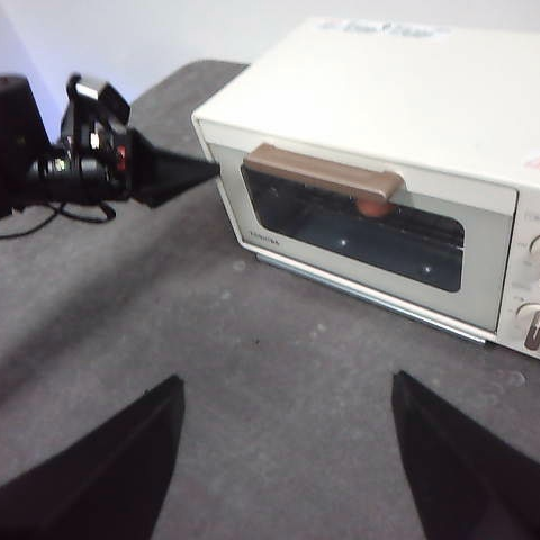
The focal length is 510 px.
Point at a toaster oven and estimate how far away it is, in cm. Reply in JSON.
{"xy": [441, 173], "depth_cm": 35.3}
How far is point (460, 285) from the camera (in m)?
0.425
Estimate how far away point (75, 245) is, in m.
0.694
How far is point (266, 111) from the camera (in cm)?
44.4
